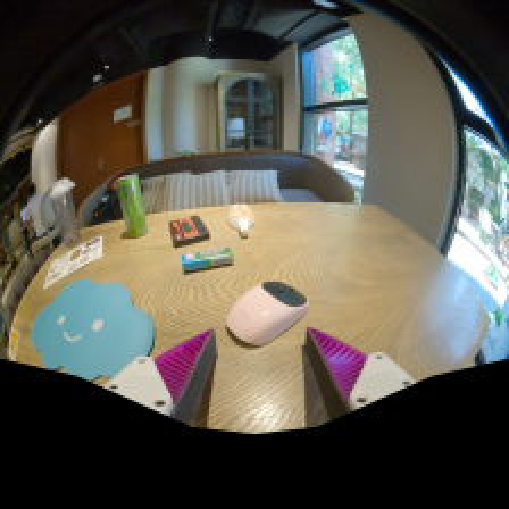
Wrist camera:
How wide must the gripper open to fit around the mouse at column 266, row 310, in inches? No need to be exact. 2 inches
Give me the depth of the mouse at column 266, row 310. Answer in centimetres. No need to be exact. 21 centimetres
